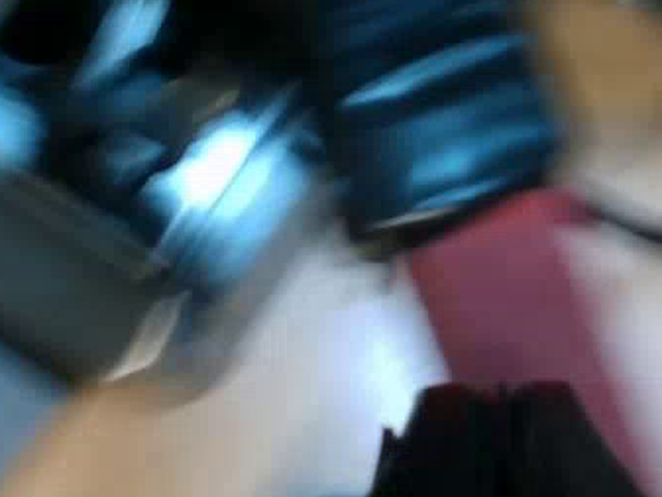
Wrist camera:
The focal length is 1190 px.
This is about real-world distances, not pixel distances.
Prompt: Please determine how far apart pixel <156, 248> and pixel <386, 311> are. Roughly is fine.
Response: 8 centimetres

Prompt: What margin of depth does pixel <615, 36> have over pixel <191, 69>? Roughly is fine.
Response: 7 centimetres

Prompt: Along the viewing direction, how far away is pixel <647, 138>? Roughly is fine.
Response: 33 centimetres

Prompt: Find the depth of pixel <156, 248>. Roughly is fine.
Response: 26 centimetres

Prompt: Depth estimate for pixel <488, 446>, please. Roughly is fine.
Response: 11 centimetres

